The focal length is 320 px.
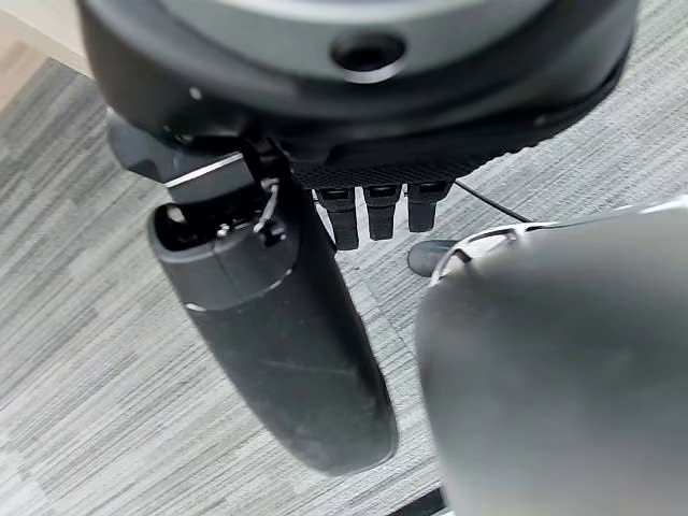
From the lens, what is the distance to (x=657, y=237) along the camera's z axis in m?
0.092

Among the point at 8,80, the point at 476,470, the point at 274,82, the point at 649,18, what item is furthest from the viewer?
the point at 8,80

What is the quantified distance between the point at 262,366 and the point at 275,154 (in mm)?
44

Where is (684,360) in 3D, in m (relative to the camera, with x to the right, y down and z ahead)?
(0.067, 0.018, 0.063)

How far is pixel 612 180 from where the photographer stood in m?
0.500

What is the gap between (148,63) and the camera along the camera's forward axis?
42 mm

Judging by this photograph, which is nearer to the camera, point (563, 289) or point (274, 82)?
point (274, 82)

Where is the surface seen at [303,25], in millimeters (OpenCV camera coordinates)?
(-5, -29, 39)

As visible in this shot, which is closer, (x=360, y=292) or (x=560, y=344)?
(x=560, y=344)

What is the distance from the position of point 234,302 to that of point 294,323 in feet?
0.041

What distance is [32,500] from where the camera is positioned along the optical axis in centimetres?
83.7

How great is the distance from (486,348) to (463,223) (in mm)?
491

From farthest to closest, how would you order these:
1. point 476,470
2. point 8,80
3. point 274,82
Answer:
point 8,80 → point 476,470 → point 274,82

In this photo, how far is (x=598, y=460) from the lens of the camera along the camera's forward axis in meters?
0.060

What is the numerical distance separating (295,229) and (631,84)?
2.211 feet

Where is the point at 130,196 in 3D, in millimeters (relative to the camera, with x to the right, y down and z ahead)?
(-425, -147, 652)

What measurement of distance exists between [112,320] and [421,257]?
662 mm

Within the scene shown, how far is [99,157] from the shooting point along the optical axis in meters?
0.657

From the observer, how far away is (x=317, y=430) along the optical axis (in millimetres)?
82

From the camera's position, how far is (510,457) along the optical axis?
7.1 cm

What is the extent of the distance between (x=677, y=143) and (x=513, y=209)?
0.811 feet

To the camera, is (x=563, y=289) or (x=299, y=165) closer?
(x=299, y=165)

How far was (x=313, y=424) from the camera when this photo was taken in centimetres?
8.1
